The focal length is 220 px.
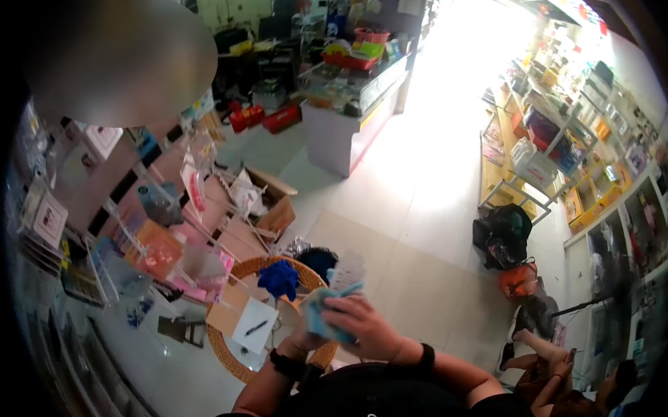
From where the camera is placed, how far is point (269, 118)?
218.1cm

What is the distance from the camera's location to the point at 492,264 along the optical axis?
4.365 feet

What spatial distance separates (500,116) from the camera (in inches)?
65.43

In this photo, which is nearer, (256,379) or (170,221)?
(256,379)

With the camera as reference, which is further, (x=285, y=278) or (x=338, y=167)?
(x=338, y=167)

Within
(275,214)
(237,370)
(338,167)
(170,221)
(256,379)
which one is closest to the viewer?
(256,379)

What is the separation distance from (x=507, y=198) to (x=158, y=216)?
222.3 cm

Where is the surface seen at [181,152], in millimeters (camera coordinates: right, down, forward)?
(-372, -142, 442)

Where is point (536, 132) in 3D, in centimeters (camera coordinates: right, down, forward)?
(138.2, -56.7, 100.1)

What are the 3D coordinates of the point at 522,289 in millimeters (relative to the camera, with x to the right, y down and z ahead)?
(1302, 541, 1061)

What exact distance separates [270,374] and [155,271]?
323mm

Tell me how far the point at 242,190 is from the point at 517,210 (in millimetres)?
1941

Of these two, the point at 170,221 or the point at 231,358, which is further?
the point at 231,358

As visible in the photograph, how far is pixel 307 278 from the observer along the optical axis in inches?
33.10

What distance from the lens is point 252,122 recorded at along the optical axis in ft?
7.08

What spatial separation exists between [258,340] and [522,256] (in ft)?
5.65

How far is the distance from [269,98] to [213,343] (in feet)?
7.70

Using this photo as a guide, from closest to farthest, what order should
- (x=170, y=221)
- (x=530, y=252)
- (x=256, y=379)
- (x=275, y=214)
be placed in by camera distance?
(x=256, y=379)
(x=170, y=221)
(x=275, y=214)
(x=530, y=252)

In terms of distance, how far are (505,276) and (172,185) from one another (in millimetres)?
1882

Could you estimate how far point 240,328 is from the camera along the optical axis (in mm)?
752

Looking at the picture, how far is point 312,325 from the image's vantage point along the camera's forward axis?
34.6cm

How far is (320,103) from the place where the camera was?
1.34 meters

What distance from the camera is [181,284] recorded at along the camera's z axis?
606 mm
